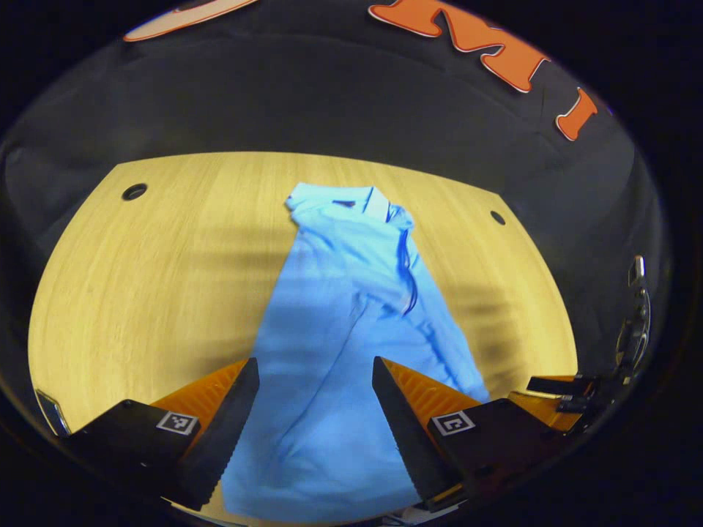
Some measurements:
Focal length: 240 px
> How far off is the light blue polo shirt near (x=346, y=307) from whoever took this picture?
From the lens, the light blue polo shirt near (x=346, y=307) is about 26.4 centimetres away.
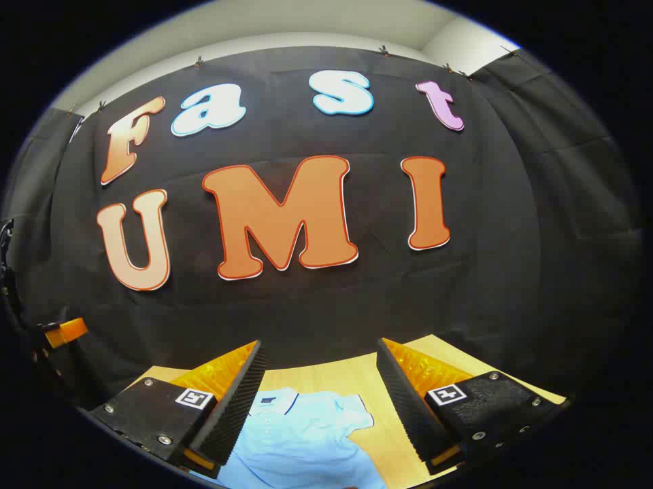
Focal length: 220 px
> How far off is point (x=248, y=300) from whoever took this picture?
From the lens, point (x=248, y=300) is about 54.2 centimetres away.
